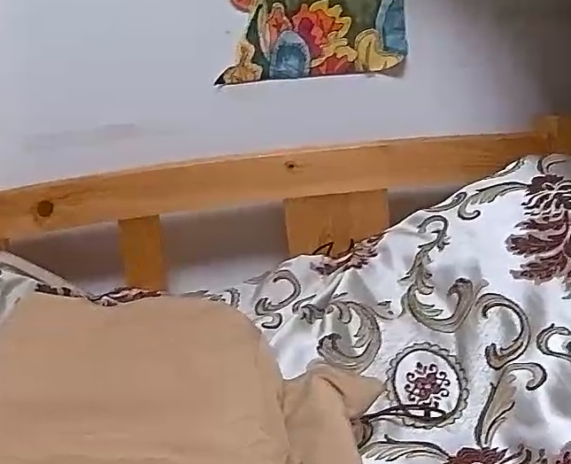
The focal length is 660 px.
measured depth of point 266,56: 30.8 inches.
Euclidean point 214,84–point 544,266: 17.7 inches.
estimated depth of point 226,382: 17.0 inches.
point 544,266 distance from lens: 20.1 inches.
